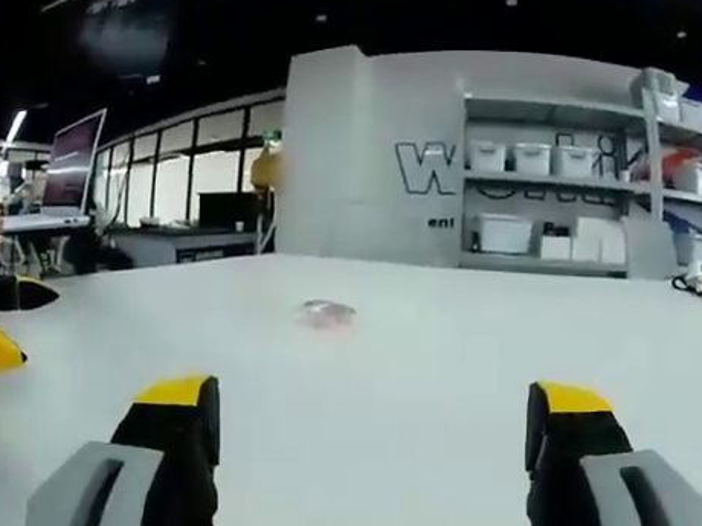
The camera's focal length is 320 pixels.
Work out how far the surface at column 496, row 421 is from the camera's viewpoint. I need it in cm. 20.4
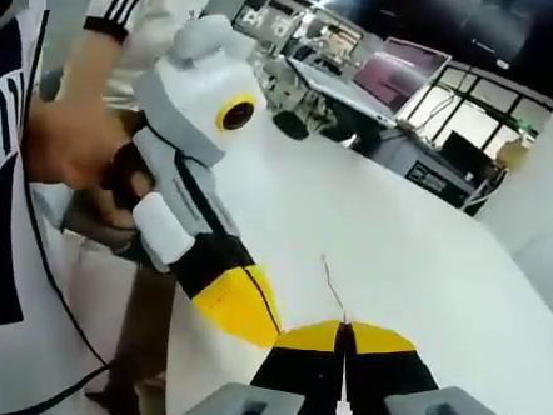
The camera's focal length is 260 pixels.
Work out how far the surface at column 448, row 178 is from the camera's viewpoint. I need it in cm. 214.0
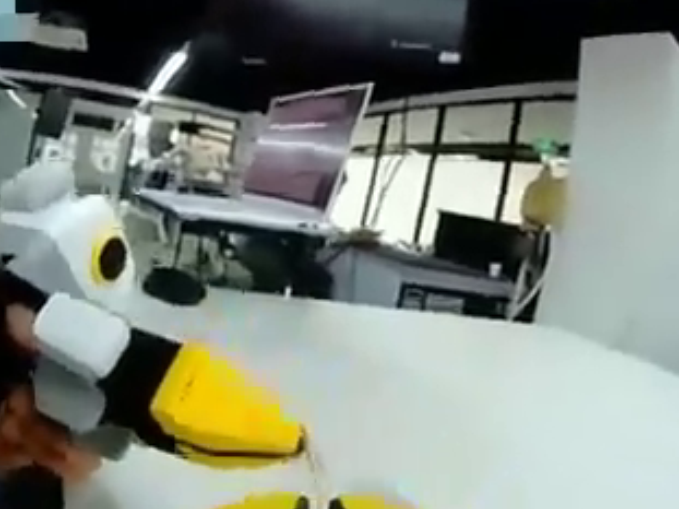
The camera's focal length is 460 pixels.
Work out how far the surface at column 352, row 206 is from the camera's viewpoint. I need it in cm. 579.4
